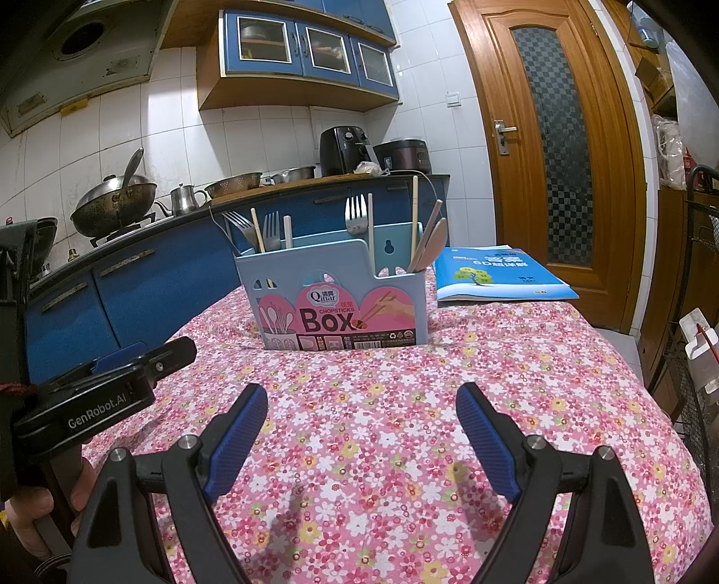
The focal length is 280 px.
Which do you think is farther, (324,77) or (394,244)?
(324,77)

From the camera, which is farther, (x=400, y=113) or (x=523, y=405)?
(x=400, y=113)

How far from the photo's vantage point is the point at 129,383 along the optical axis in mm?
97

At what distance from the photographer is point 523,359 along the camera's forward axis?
0.665 ft

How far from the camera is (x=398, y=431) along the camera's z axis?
17.0 cm

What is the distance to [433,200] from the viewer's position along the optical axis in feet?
4.343

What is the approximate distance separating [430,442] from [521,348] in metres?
0.132

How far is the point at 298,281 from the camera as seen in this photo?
10.04 inches

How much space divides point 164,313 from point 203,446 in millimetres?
656

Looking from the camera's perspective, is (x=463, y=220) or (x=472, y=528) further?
(x=463, y=220)

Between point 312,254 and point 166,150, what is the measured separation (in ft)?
3.730

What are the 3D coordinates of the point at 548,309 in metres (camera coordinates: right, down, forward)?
(0.224, -0.003, 0.272)

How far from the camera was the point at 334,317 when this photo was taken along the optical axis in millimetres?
264

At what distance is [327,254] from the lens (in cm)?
23.5

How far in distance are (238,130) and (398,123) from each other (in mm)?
973

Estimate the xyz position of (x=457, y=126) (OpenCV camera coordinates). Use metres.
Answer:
(0.542, -1.036, 1.210)

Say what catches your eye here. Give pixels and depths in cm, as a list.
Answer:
- blue book (494, 274): 38.2 cm

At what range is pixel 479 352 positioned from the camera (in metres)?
0.225
